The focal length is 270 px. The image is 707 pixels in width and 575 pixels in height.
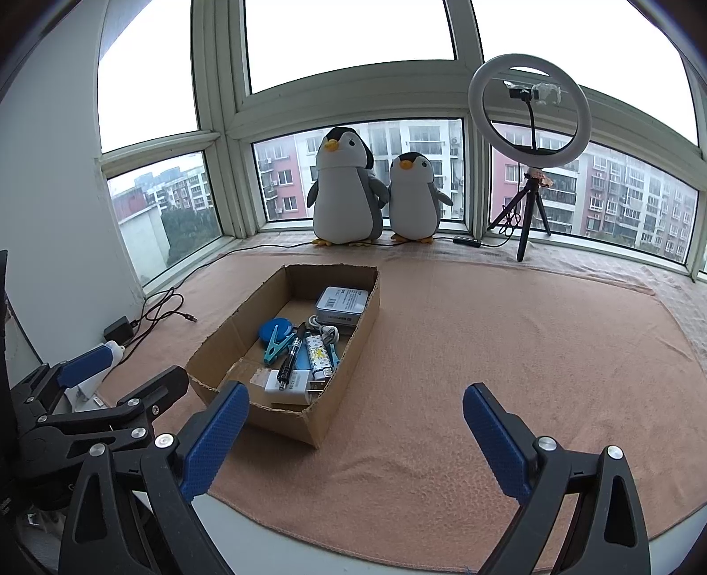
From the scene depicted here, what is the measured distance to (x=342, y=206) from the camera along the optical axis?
63.4 centimetres

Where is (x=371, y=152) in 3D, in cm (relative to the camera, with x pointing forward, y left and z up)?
(61.9, -4.3, 33.2)

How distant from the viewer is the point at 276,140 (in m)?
0.746

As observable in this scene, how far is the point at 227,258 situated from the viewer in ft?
2.360

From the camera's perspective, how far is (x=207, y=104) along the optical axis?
624 millimetres

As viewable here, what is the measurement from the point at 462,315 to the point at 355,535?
1.062 feet

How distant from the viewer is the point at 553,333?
32.1 centimetres

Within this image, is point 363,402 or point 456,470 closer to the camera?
point 456,470

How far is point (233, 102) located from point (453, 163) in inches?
26.33

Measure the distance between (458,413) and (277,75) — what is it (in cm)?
91.3

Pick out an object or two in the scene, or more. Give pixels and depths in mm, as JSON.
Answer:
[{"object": "open cardboard box", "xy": [354, 344], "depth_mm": 288}, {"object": "blue round tape measure", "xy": [265, 331], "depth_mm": 373}, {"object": "white charger plug", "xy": [293, 384], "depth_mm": 266}, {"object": "black pen", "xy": [292, 353], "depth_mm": 300}, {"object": "white patterned lighter", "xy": [319, 353], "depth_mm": 322}, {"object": "tripod", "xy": [524, 213], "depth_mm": 513}]

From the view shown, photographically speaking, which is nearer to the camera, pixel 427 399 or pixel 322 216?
pixel 427 399

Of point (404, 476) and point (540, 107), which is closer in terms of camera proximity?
point (404, 476)

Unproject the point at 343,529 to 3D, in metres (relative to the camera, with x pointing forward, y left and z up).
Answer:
(0.156, 0.008, -0.192)

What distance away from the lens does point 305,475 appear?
8.02 inches

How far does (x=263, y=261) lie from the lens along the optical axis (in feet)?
2.140

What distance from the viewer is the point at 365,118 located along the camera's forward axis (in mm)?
612

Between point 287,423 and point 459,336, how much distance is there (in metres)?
0.250
